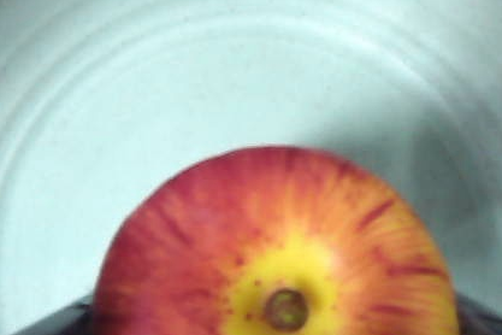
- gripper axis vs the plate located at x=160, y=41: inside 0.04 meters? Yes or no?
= No
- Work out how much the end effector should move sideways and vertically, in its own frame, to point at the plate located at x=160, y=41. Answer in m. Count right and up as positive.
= [-0.032, 0.058]
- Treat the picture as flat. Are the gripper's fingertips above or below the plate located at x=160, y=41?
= Below
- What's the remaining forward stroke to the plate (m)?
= 0.044
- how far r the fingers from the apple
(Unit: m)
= 0.046
